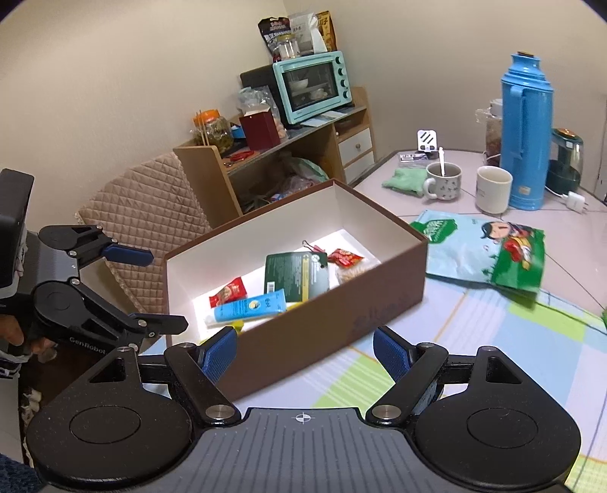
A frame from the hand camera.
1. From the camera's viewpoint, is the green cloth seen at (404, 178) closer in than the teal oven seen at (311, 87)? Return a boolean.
true
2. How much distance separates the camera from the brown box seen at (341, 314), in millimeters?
332 mm
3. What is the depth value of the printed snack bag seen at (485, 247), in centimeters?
37.3 cm
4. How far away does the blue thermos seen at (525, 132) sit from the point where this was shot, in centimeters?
39.5 cm
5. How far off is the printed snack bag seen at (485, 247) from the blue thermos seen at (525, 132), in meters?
0.294 m
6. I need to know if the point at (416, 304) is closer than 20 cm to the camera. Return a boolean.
false
